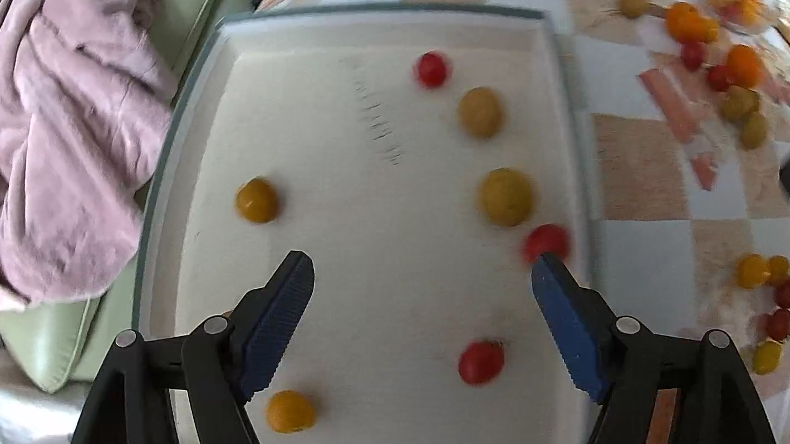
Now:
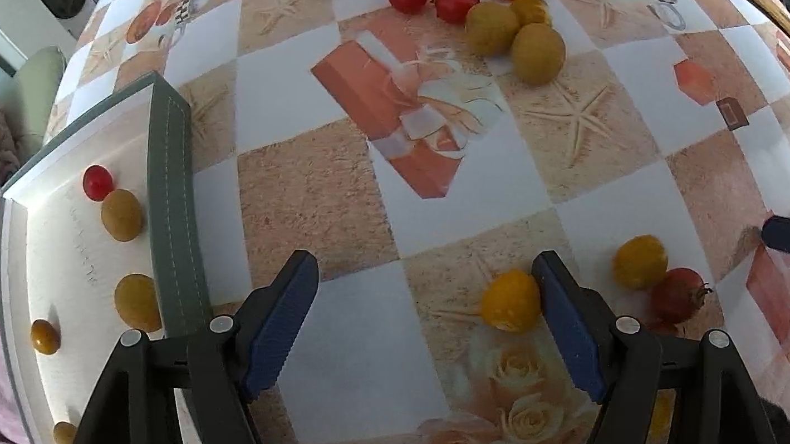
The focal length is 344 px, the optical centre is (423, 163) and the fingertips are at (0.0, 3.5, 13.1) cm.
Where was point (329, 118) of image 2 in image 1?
[653, 117]
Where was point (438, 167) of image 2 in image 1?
[707, 173]
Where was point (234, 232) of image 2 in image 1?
[590, 166]
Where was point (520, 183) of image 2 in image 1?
[738, 199]
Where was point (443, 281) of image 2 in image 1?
[707, 240]
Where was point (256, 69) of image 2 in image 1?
[593, 52]
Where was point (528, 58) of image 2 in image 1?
[751, 132]
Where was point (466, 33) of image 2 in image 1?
[725, 101]
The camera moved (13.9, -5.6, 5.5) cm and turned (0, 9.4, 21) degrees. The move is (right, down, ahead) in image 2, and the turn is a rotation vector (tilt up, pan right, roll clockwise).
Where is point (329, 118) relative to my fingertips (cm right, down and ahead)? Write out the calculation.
Same point in image 1: (653, 117)
Lens distortion: too large to triangulate
Estimated depth ≈ 15.0 cm
Right of the camera = (x - centre x) · depth / focal length = (329 - 423) · 15.0 / 344 = -4.1 cm
Down from the camera = (y - centre y) · depth / focal length = (118 - 163) · 15.0 / 344 = -2.0 cm
Offset = (right, down, depth) - fingertips = (-4.1, -2.0, 15.0) - (0.0, 3.5, 13.1) = (-4.1, -5.5, 1.9) cm
Between the fingers? no
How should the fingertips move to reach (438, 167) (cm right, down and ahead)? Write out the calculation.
Same point in image 1: (707, 173)
Lens distortion: too large to triangulate
Estimated depth ≈ 13.7 cm
Right of the camera = (x - centre x) · depth / focal length = (438 - 423) · 13.7 / 344 = 0.6 cm
Down from the camera = (y - centre y) · depth / focal length = (167 - 163) · 13.7 / 344 = 0.2 cm
Offset = (right, down, depth) - fingertips = (0.6, 0.2, 13.7) - (0.0, 3.5, 13.1) = (0.6, -3.3, 0.6) cm
Between the fingers? no
